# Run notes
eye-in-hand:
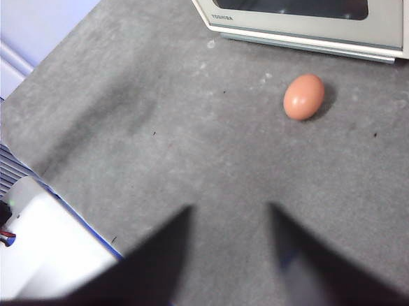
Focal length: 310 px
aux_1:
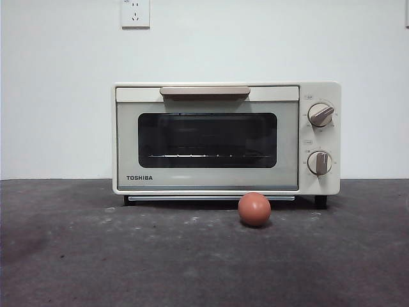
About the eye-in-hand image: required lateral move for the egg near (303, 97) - Right
